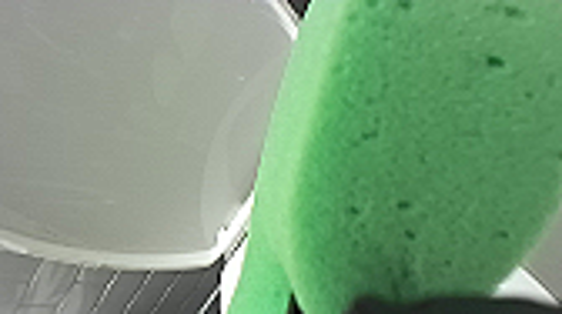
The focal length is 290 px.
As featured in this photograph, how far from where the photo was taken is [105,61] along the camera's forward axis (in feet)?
0.972

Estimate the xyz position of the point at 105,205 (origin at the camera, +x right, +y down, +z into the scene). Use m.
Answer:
(-0.198, 0.054, 0.343)

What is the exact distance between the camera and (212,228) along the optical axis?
38.2cm

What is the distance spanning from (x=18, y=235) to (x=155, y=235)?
137mm

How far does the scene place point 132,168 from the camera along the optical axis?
34.3cm

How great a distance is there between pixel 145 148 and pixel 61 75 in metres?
0.107

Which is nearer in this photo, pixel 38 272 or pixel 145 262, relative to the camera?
pixel 145 262

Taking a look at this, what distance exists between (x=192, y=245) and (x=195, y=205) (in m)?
0.055

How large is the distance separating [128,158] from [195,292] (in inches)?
25.32

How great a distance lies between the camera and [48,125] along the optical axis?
0.984 ft

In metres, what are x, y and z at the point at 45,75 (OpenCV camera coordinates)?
(-0.221, -0.082, 0.281)

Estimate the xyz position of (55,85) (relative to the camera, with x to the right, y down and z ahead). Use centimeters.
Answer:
(-21.7, -7.4, 28.9)

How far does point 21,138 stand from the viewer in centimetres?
29.4

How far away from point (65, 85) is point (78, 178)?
0.339 ft

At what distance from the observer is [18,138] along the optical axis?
293 millimetres

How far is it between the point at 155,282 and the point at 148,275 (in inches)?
1.38

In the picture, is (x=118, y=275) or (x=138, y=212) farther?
(x=118, y=275)

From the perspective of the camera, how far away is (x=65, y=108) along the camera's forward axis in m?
0.301

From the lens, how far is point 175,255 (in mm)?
378

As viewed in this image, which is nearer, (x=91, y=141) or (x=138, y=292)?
(x=91, y=141)

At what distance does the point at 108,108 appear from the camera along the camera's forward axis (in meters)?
0.315
